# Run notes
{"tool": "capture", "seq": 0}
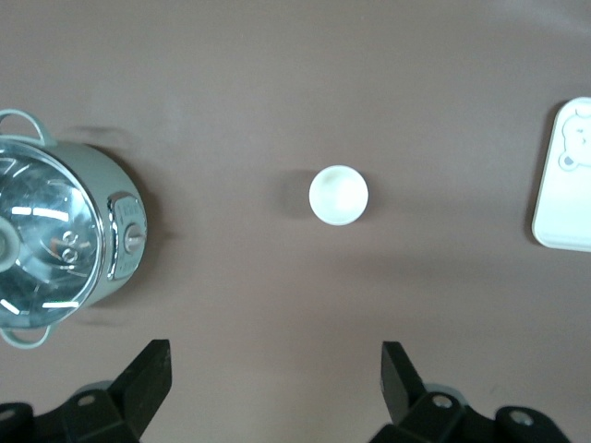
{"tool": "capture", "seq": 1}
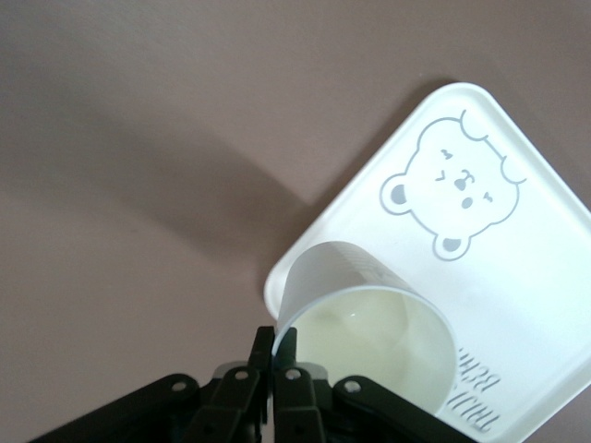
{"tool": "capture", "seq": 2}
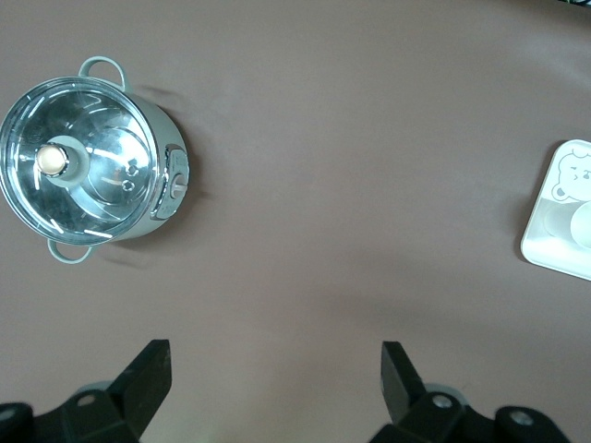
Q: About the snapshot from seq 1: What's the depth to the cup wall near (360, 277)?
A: Somewhere near 14.0cm.
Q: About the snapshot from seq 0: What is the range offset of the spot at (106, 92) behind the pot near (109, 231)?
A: by 9.2cm
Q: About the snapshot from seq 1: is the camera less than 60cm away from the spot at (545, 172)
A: yes
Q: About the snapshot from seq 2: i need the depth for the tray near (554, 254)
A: Close to 61.6cm.
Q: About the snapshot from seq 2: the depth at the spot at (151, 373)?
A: 13.3cm from the camera.
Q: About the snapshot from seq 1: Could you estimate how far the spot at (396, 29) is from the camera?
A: 23.6cm or so.
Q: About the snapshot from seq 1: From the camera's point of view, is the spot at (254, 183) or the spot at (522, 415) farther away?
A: Looks like the spot at (522, 415).
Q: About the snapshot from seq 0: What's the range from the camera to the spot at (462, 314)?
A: 57.9cm, roughly.
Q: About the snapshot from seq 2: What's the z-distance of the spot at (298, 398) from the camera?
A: Approximately 67.6cm.
